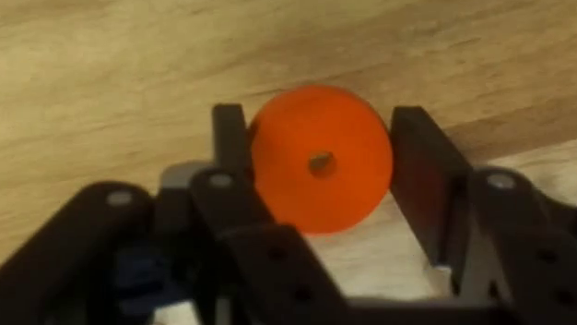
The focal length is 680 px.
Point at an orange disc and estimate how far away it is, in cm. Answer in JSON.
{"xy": [322, 151], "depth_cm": 16.3}
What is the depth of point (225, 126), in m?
0.153
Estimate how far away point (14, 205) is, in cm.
21.3
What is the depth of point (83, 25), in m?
0.206
